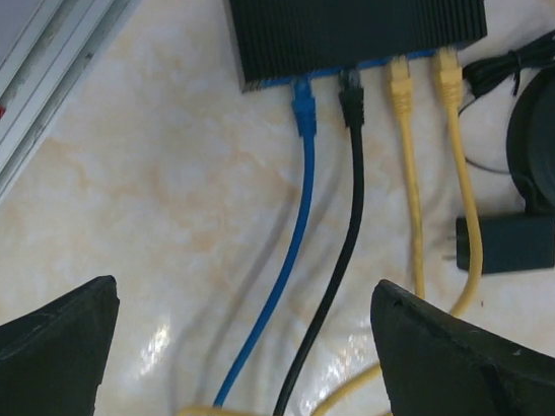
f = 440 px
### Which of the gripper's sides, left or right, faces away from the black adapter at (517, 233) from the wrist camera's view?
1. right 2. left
2

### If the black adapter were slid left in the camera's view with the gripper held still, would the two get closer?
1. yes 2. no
1

